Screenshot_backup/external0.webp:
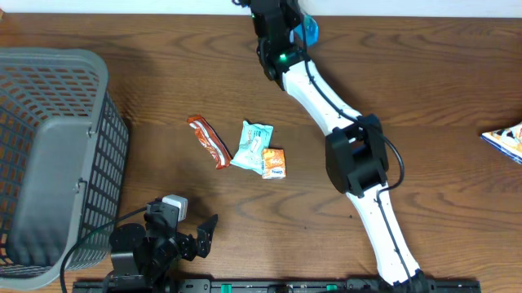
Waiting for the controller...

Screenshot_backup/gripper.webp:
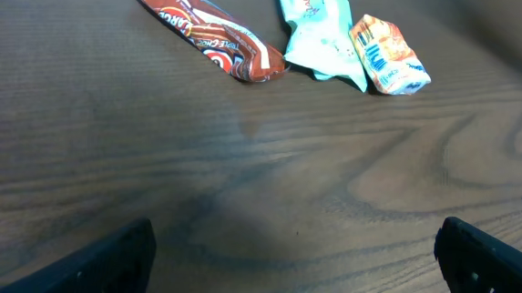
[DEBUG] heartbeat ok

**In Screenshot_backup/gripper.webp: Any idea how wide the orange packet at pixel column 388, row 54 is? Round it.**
4 centimeters

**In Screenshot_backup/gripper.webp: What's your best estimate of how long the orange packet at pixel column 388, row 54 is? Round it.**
8 centimeters

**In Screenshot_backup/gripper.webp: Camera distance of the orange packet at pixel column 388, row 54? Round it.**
25 centimeters

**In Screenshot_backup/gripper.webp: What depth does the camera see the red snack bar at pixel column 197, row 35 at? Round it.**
23 centimeters

